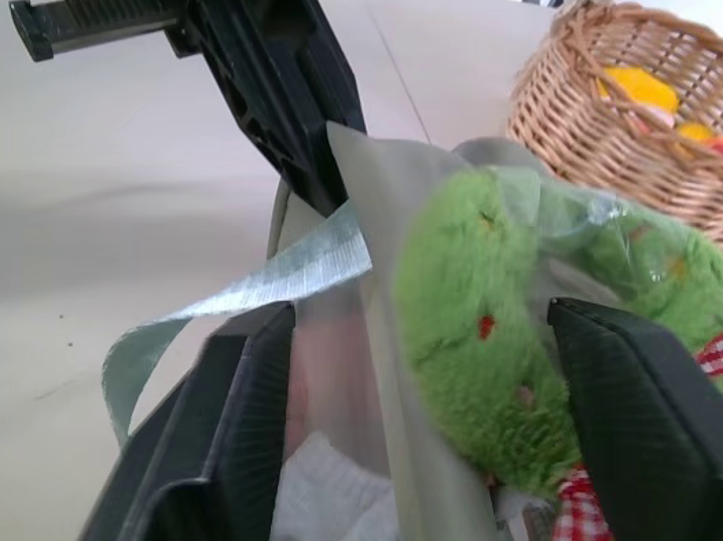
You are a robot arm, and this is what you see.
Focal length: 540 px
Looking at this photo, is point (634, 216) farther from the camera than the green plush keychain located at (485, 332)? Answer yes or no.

Yes.

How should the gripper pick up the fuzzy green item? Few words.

gently, gripping the soft body

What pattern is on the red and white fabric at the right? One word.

checked

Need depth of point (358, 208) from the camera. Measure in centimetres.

12.3 centimeters.

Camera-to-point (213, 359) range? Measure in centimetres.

7.4 centimeters.

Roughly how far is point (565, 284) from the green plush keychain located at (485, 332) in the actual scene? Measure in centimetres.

3.0 centimeters.

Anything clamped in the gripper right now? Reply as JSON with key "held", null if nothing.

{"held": null}

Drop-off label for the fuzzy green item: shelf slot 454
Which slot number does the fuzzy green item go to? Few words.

shelf slot 454

